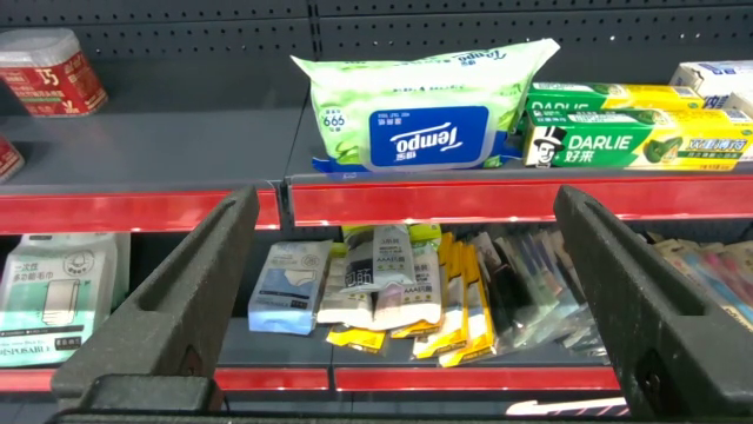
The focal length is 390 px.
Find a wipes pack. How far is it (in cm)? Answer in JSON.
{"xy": [417, 116], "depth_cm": 29.5}
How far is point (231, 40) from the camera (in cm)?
57.3
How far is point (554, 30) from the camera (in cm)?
55.8
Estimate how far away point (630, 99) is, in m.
0.363
